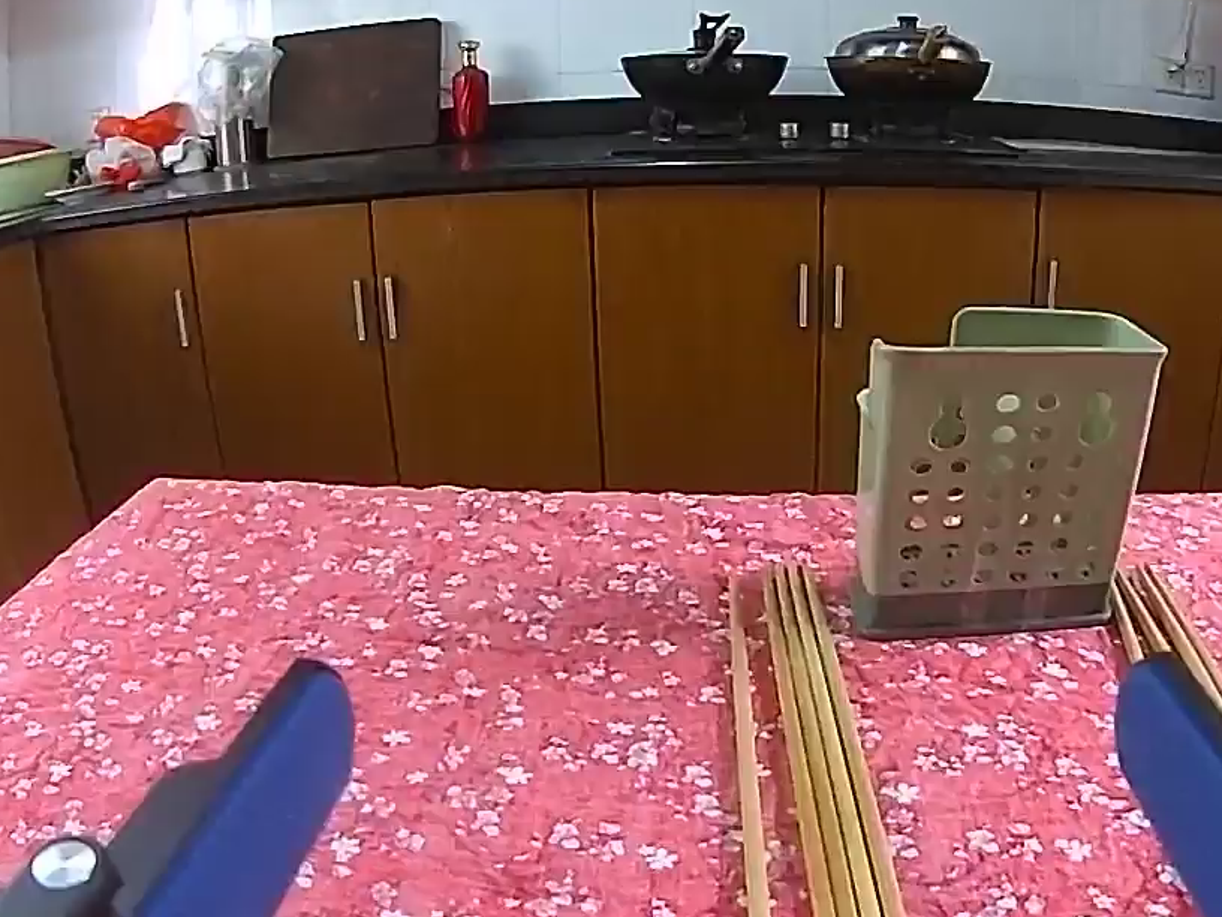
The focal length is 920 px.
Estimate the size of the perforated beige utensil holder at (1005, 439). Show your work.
True span ≈ 15.3 cm
Edge pixels: (1005, 630), (1013, 309)
Span in the image = √((1013 − 1005)² + (630 − 309)²) = 321 px
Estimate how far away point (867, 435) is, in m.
0.410
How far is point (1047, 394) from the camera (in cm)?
37.7
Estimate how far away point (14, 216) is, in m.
1.425
